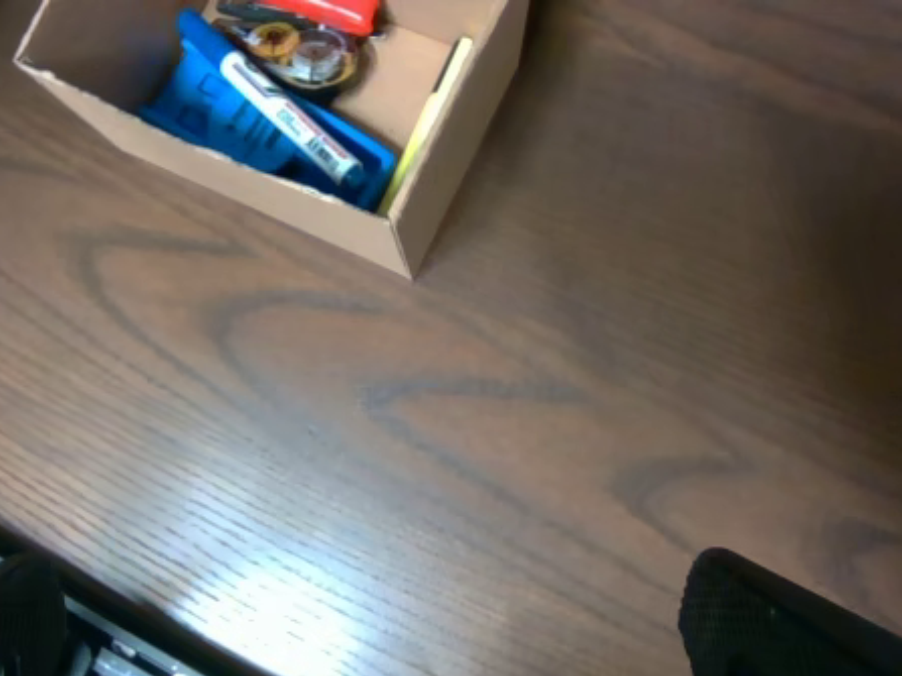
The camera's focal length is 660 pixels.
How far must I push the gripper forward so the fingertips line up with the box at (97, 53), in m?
0.295

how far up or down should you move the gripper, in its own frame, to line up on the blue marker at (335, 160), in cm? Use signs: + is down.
-2.7

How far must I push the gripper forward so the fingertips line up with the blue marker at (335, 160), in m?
0.259

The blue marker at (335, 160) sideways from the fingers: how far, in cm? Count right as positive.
-1.7

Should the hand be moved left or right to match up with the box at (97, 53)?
left

